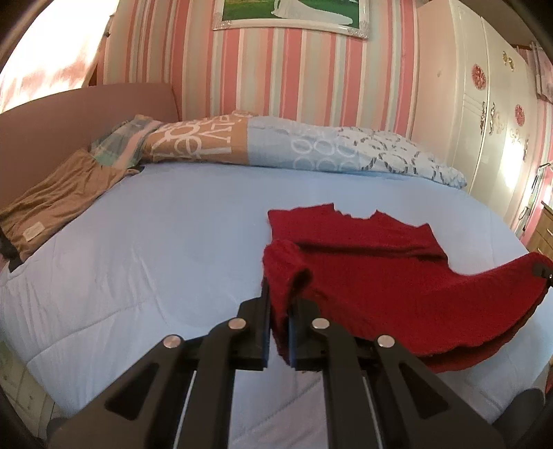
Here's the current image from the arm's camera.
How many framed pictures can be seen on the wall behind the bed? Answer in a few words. One picture
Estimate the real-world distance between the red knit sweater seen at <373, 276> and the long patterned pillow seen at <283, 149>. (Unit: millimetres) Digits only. 675
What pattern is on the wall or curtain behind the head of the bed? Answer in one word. Stripes
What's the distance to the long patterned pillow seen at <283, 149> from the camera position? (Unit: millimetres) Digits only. 858
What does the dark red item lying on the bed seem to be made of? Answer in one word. Fabric
